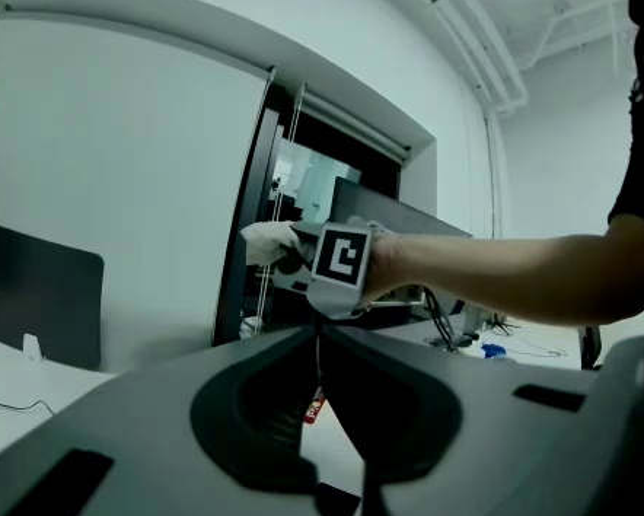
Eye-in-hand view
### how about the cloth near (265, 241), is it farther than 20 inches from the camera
No.

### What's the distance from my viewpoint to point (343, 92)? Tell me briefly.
Depth: 29.4 inches.

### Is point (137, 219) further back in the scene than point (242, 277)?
No.

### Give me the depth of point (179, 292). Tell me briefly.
Somewhere near 22.6 inches.

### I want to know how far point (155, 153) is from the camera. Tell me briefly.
Close to 19.1 inches.

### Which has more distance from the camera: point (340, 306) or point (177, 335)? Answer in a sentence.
Point (177, 335), it's more distant.

